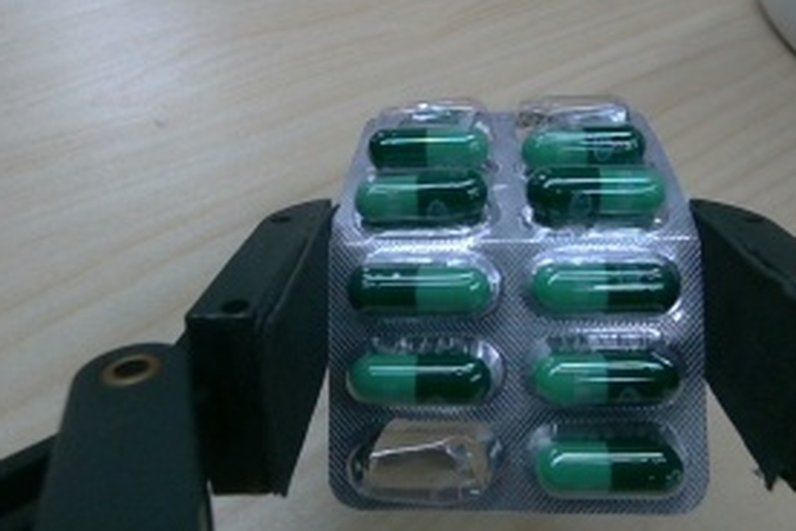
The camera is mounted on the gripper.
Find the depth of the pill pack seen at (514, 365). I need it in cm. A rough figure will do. 9 centimetres
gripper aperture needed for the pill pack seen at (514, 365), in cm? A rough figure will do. 5 centimetres
